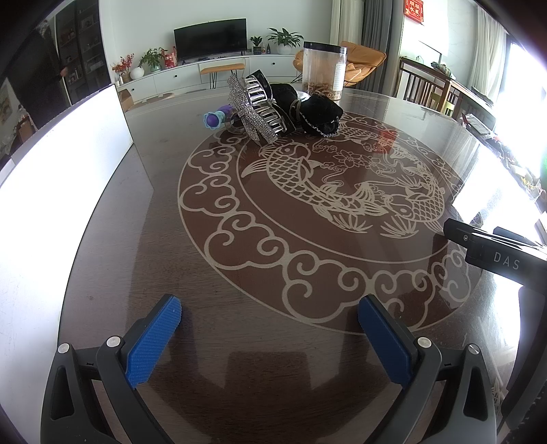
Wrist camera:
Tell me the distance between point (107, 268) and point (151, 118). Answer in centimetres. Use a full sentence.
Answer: Taking depth into account, point (107, 268) and point (151, 118) are 32.1 cm apart.
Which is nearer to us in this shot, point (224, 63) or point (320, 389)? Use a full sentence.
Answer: In the depth comparison of point (224, 63) and point (320, 389), the closer one is point (320, 389).
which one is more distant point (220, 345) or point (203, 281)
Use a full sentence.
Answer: In this photo, of point (220, 345) and point (203, 281), the more distant one is point (203, 281).
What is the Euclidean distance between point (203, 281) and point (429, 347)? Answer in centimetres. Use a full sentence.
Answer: Measured in 3D, the distance from point (203, 281) to point (429, 347) is 12.6 cm.
